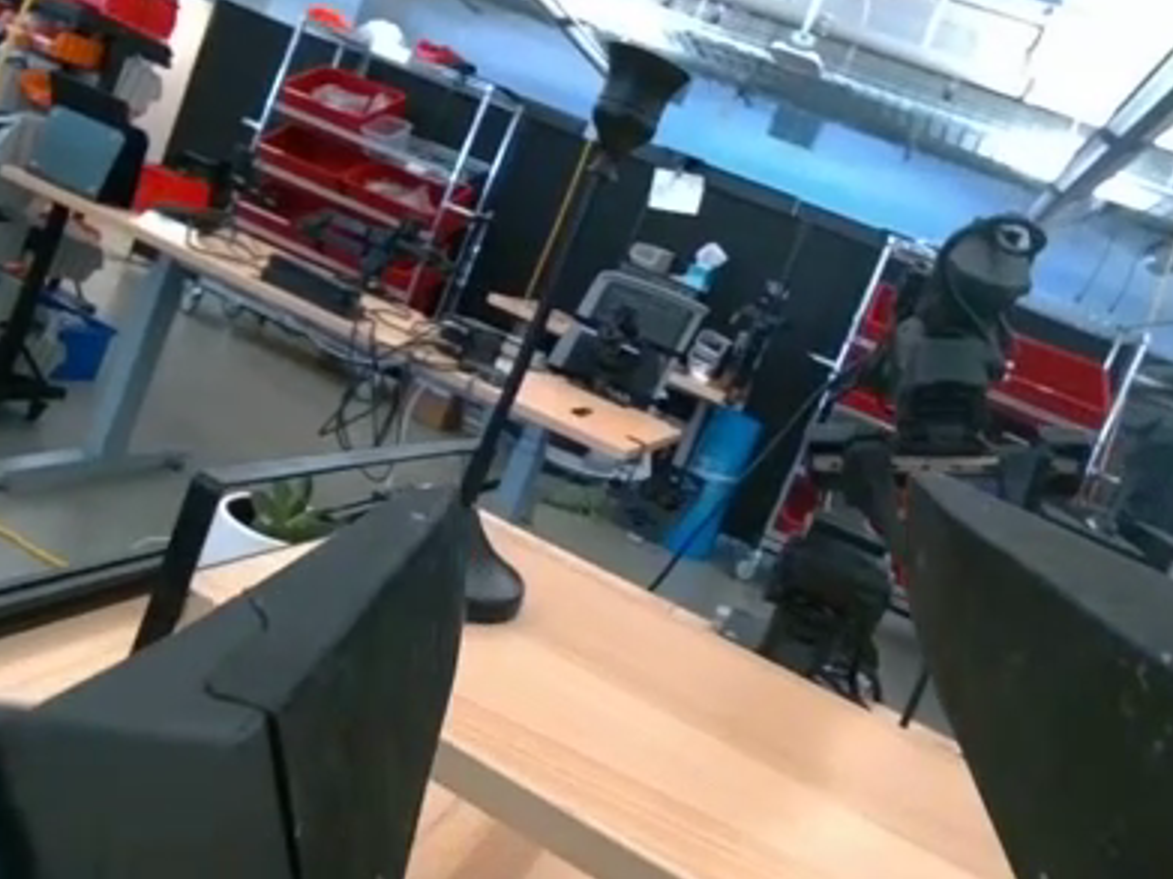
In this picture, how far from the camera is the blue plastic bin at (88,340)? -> 326.9 cm
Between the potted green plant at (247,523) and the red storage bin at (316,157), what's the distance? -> 486.6 cm
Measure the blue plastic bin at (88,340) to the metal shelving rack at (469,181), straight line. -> 204.7 cm
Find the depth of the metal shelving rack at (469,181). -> 481.2 cm
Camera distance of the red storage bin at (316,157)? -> 488.0 cm
